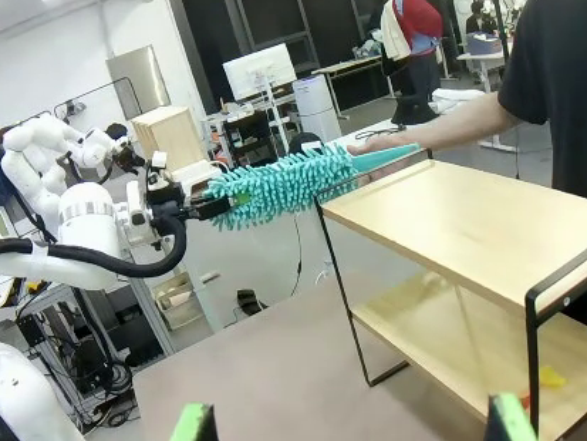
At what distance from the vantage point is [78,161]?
2269mm

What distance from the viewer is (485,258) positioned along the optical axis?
1.546ft

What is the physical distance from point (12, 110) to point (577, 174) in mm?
6036

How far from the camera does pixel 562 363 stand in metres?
0.54

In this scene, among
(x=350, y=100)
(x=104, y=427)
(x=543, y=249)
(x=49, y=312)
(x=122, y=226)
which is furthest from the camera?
(x=350, y=100)

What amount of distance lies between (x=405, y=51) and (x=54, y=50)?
13.050ft

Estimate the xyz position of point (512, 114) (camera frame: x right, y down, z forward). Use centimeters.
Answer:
(38.5, -19.3, 84.0)

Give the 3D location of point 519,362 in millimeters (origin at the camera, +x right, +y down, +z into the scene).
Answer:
(274, 170, 564)

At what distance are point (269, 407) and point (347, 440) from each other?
0.18 metres

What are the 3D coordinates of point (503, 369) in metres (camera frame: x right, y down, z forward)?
(0.253, 0.177, 0.563)

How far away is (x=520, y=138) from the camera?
408.8 cm

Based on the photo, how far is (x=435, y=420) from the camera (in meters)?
0.72

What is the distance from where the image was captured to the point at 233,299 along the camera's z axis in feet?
9.78

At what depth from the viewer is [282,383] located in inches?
36.08

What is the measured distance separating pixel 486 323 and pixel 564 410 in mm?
196

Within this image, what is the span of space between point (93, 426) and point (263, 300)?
3.797 feet

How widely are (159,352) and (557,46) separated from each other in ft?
7.41

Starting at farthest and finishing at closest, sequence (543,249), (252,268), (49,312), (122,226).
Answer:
(252,268)
(49,312)
(122,226)
(543,249)

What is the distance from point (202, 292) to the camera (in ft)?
7.91

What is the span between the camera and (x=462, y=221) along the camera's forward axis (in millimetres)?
558

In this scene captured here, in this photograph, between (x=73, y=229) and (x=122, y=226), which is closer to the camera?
(x=73, y=229)

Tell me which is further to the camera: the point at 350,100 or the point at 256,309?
the point at 350,100

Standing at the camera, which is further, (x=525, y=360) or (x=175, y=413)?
(x=175, y=413)
